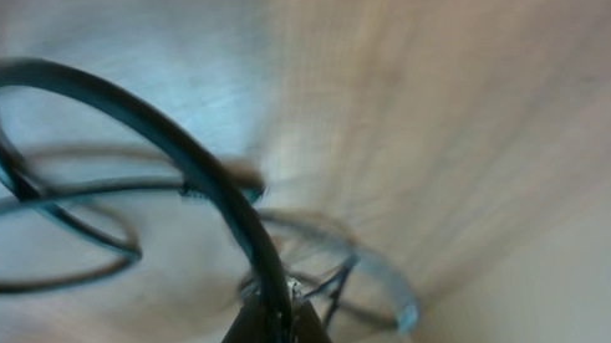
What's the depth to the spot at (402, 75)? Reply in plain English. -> Around 15.7 centimeters.
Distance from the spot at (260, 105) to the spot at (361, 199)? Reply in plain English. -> My estimate is 12.3 centimeters.
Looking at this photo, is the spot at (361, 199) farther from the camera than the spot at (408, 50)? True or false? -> True
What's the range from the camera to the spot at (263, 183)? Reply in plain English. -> The spot at (263, 183) sits about 19.0 centimeters away.
